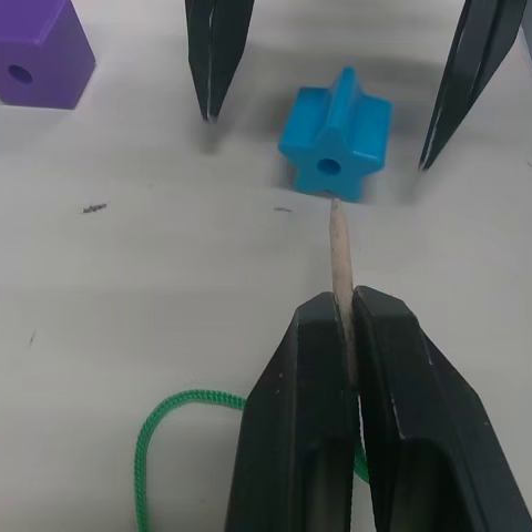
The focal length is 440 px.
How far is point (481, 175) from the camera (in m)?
0.159
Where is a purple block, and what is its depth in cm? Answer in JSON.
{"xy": [29, 44], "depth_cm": 14.3}
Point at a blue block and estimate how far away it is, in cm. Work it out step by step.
Pixel: (334, 139)
Edge pixels: (324, 191), (347, 68)
Apparent size = sqrt((347 - 324)^2 + (191 - 68)^2) = 125 px
True size ≈ 3.9 cm
Distance = focal length * true size / apparent size = 440 * 3.9 / 125 = 13.7 cm
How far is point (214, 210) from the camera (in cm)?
14.6
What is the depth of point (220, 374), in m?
0.118
